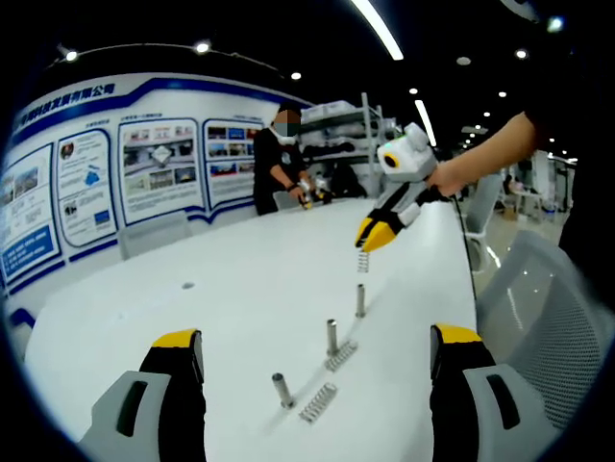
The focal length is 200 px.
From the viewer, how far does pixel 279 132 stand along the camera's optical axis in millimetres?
1400

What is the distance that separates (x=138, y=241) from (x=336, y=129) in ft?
11.09

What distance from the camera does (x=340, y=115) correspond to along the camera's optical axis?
89.30 inches

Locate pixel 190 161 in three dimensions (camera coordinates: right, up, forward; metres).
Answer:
(-1.341, 0.821, 1.844)

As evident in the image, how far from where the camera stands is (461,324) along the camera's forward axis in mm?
238

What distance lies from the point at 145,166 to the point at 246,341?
2.12m

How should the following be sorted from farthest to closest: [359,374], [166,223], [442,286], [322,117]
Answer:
[322,117], [166,223], [442,286], [359,374]

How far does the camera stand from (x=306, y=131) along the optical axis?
311.1 centimetres

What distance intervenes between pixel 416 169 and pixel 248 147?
8.671 feet

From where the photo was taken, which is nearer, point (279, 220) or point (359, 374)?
point (359, 374)

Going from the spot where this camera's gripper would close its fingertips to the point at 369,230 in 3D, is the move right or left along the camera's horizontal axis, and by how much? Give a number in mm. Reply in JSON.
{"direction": "right", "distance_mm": 81}

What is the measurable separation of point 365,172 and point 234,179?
1771mm

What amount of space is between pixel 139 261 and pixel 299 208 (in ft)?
3.78

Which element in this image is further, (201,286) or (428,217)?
(428,217)

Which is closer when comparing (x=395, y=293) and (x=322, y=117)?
(x=395, y=293)

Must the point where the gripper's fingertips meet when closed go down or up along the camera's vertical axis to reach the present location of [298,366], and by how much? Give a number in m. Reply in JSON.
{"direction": "down", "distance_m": 0.109}

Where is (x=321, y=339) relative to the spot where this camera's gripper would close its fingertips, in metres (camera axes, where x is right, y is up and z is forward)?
(0.009, -0.092, 0.156)

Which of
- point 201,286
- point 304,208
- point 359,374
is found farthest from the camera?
point 304,208

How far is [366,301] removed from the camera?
350mm

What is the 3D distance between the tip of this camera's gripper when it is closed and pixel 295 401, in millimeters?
139

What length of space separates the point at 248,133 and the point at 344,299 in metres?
2.69

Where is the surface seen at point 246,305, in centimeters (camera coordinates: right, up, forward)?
(-12.9, -13.5, 36.7)

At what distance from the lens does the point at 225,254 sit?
662mm

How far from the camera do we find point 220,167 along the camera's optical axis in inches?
85.47

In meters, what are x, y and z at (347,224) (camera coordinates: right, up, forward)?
(0.157, 0.051, 0.920)

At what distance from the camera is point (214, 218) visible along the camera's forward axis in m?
2.21

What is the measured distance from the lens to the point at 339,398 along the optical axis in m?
0.17
